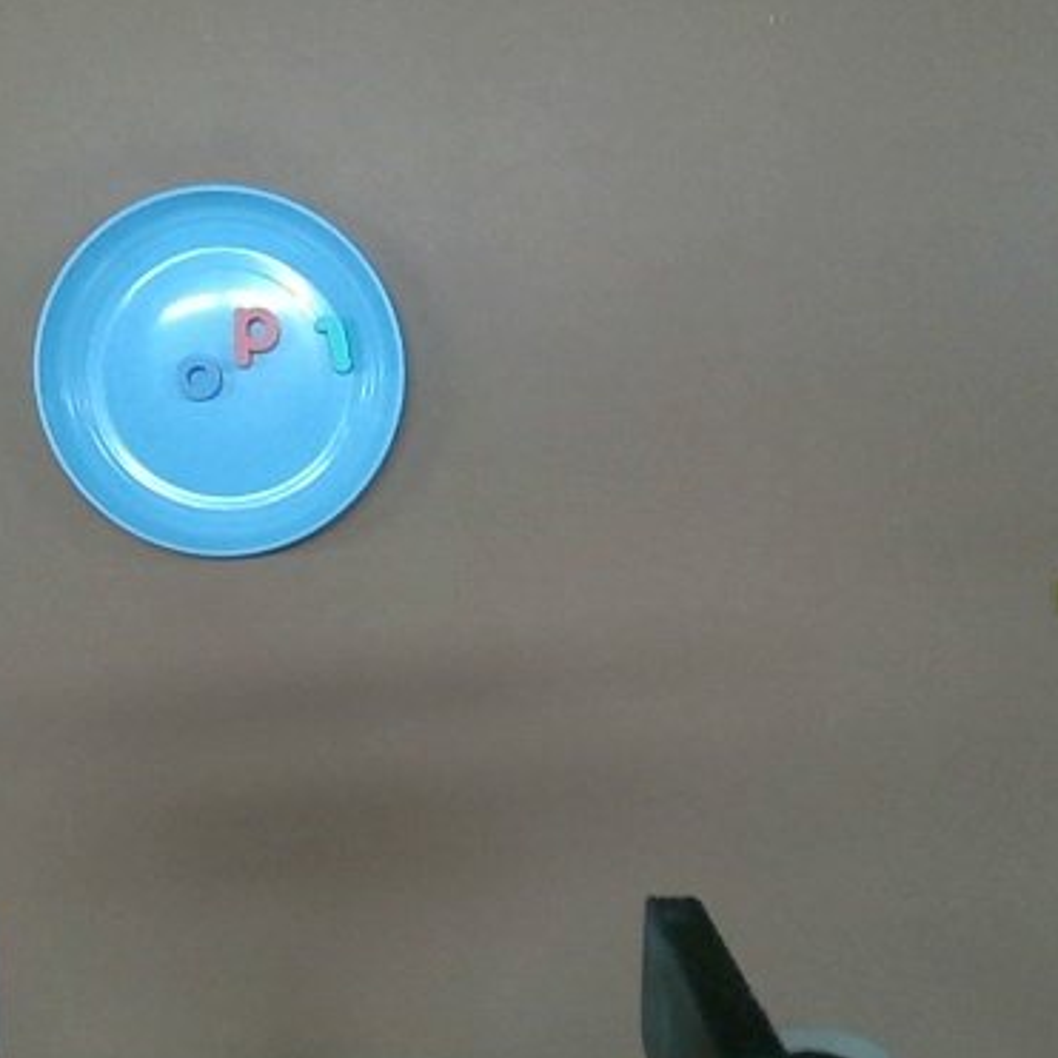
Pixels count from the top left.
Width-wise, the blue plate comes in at 19.8 centimeters.
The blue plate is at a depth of 60.9 centimeters.
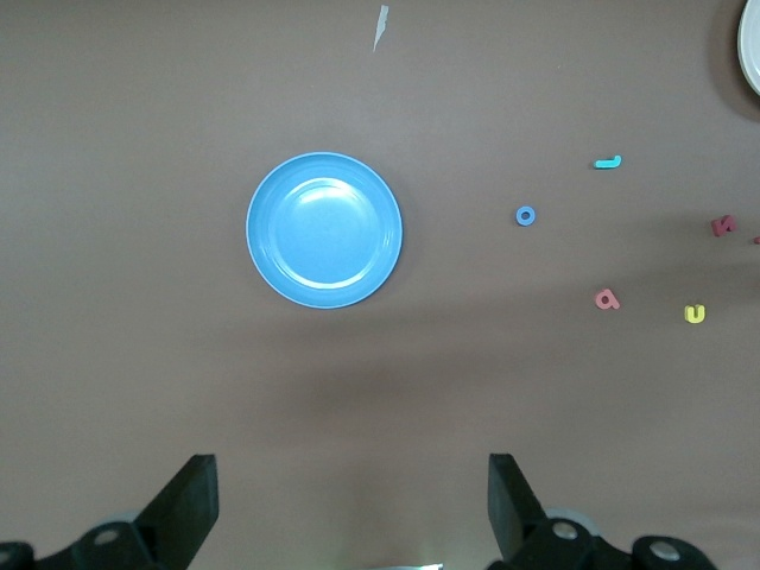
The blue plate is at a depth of 60.0 centimeters.
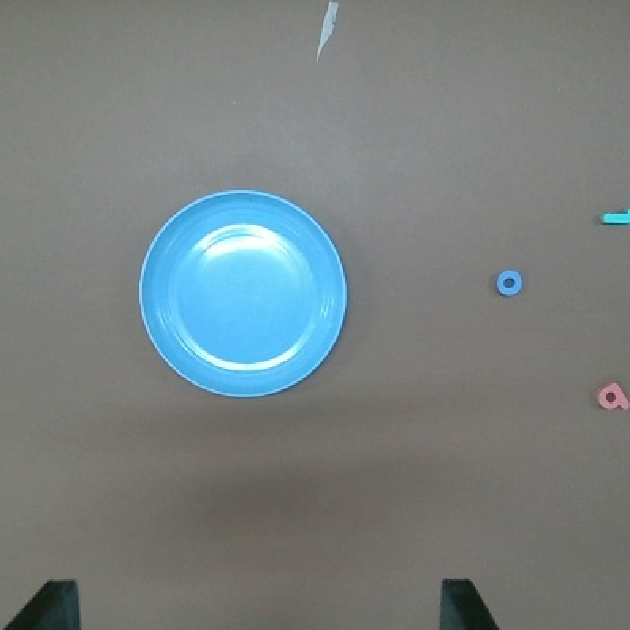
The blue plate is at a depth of 60.2 centimeters.
